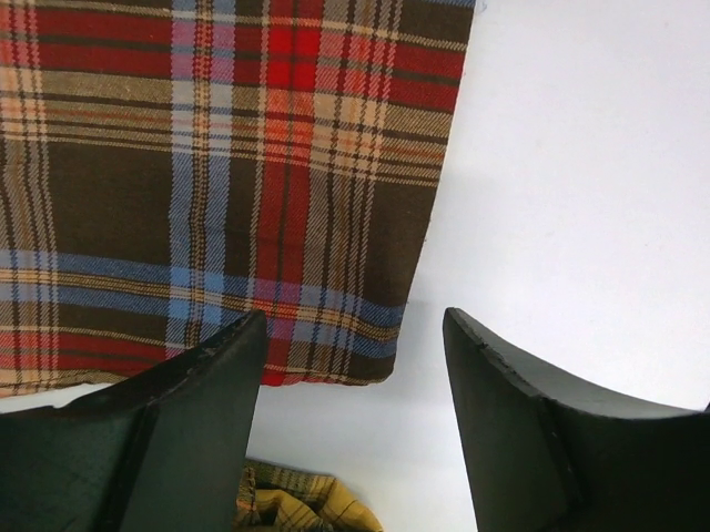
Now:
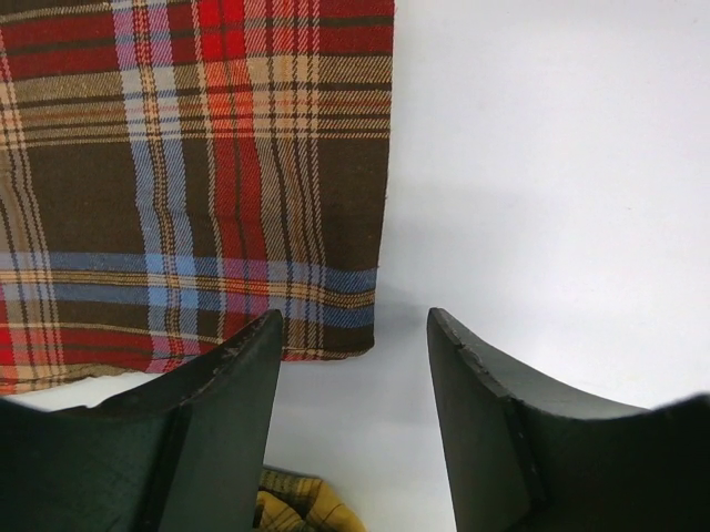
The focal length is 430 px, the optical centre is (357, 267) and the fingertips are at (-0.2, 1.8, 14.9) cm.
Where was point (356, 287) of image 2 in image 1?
[390, 321]
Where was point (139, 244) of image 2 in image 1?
[165, 256]
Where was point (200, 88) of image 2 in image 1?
[258, 111]
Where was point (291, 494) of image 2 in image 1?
[305, 492]
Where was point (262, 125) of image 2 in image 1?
[320, 158]
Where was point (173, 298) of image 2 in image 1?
[195, 312]
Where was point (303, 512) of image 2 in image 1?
[316, 509]
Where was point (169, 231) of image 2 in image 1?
[200, 246]
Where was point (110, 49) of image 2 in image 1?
[164, 56]
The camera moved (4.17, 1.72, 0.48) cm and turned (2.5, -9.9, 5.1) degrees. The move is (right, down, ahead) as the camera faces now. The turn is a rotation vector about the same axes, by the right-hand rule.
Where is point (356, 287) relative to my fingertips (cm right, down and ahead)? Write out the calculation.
Match in image 1: (390, 321)
Lens distortion: small
With the camera's turn undone = (390, 321) rotated by (-2.5, 9.9, -5.1) degrees = (473, 335)
Parallax in x = 473 - 356 = 117 px
Pixels from centre = 473 - 357 = 116 px
Depth = (focal length · move right - pixels from centre · move ahead) / parallax = (430 · 4.17 - 116 · 0.48) / 117 = (1793.1 - 55.68) / 117 = 1737.42 / 117 = 14.8 cm
Right of the camera = (x - centre x) · depth / focal length = (356 - 357) · 14.8 / 430 = 0.0 cm
Down from the camera = (y - centre y) · depth / focal length = (287 - 267) · 14.8 / 430 = 0.7 cm
From the fingertips = (right, down, depth) - fingertips = (0.0, 0.7, 14.8) - (-0.2, 1.8, 14.9) = (0.2, -1.1, -0.1) cm
If I closed now, would that point be between the fingertips? maybe
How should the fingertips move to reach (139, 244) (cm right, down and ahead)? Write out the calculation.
Match in image 1: (165, 256)
Lens distortion: small
With the camera's turn undone = (165, 256) rotated by (-2.5, 9.9, -5.1) degrees = (249, 288)
Parallax in x = 249 - 139 = 110 px
Pixels from centre = 249 - 357 = -108 px
Depth = (focal length · move right - pixels from centre · move ahead) / parallax = (430 · 4.17 - (-108) · 0.48) / 110 = (1793.1 - (-51.84)) / 110 = 1844.94 / 110 = 16.8 cm
Right of the camera = (x - centre x) · depth / focal length = (139 - 357) · 16.8 / 430 = -8.5 cm
Down from the camera = (y - centre y) · depth / focal length = (244 - 267) · 16.8 / 430 = -0.9 cm
From the fingertips = (right, down, depth) - fingertips = (-8.5, -0.9, 16.8) - (-0.2, 1.8, 14.9) = (-8.3, -2.7, 1.9) cm
If I closed now, would that point be between the fingertips? no
